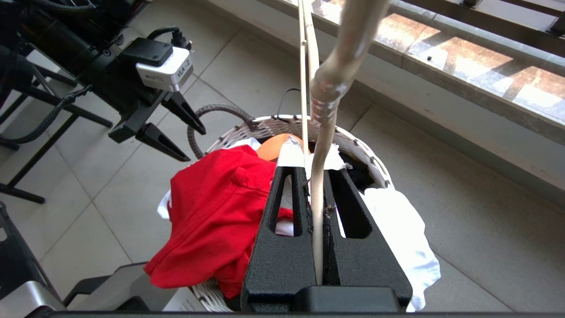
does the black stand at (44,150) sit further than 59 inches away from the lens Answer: No
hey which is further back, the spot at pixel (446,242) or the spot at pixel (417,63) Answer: The spot at pixel (446,242) is the farther one.
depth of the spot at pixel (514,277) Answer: Approximately 22.7 inches.
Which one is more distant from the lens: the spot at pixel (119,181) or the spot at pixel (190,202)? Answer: The spot at pixel (119,181), by depth.
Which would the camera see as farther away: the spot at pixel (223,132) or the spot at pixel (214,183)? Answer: The spot at pixel (223,132).
